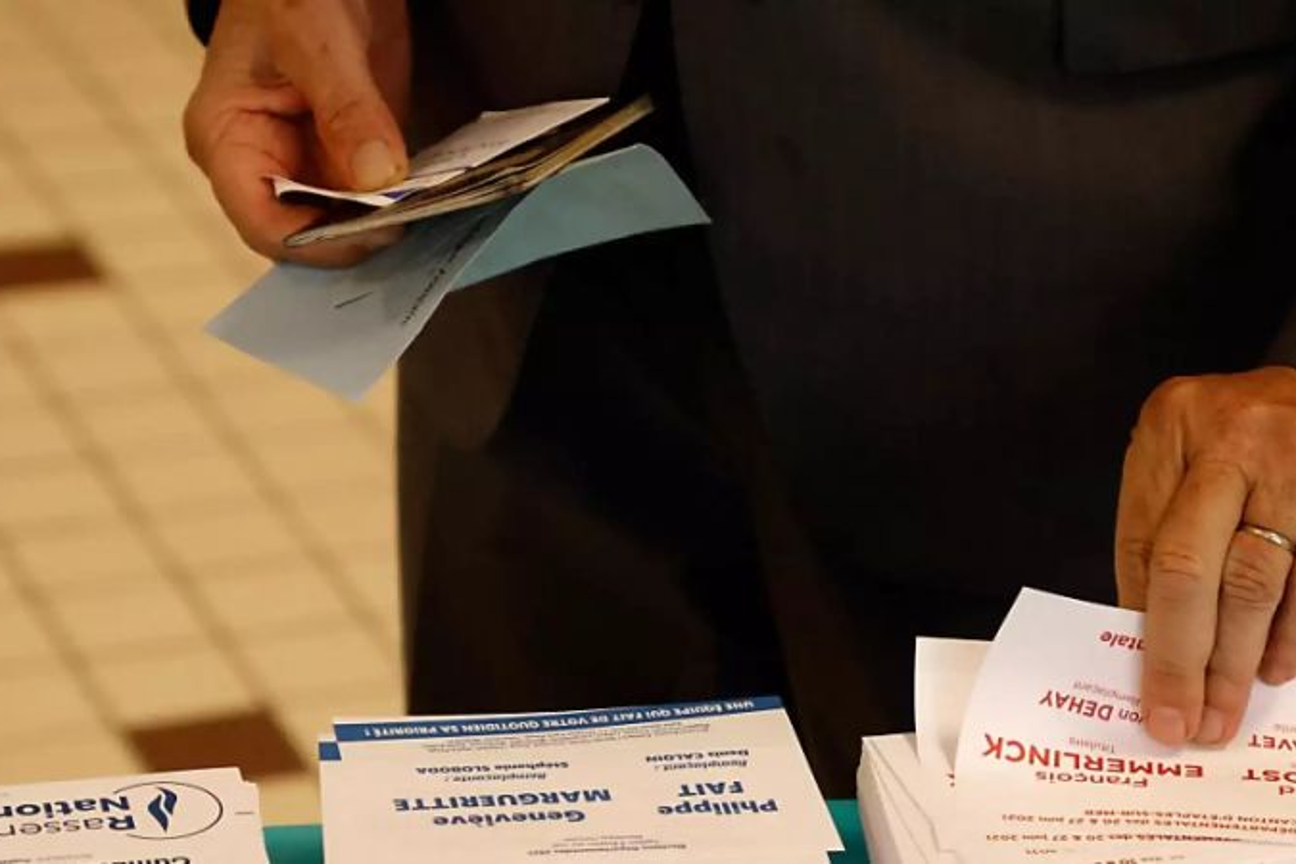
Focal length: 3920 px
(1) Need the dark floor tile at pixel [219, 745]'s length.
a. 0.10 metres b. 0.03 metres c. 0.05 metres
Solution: a.
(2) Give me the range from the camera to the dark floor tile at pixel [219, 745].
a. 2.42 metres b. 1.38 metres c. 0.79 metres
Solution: a.
